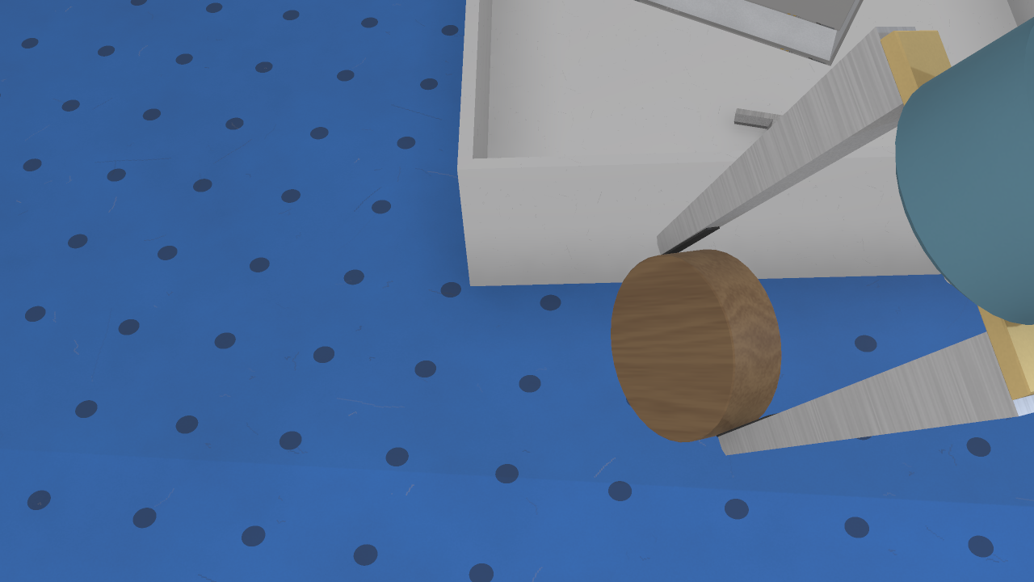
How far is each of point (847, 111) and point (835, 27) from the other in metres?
0.261

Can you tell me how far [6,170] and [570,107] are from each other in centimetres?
29.5

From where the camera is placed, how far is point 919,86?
339 mm

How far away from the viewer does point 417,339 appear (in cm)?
59.3

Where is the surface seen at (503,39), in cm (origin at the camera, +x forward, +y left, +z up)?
(72.7, 0.7, 14.0)

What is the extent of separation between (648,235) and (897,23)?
0.237 m

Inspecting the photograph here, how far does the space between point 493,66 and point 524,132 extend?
0.185 ft

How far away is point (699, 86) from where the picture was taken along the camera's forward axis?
69.3 cm

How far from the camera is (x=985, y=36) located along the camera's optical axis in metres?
0.709

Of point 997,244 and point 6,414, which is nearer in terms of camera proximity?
point 997,244

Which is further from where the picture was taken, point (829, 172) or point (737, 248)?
point (737, 248)

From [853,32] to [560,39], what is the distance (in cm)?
16.0

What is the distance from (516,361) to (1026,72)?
1.062 ft

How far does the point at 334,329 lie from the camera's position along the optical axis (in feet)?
1.964

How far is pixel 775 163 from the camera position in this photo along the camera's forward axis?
0.387m

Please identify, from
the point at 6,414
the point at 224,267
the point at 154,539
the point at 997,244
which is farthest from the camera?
the point at 224,267

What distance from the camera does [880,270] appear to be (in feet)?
1.974

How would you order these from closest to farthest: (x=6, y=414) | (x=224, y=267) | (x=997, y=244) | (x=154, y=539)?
(x=997, y=244) < (x=154, y=539) < (x=6, y=414) < (x=224, y=267)

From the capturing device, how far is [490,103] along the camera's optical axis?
0.692 m

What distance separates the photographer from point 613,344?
1.490 ft

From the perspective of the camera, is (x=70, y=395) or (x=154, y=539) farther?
(x=70, y=395)

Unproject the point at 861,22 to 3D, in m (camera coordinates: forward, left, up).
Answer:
(0.722, -0.190, 0.148)

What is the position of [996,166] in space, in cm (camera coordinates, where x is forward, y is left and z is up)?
(29.2, -10.7, 2.8)
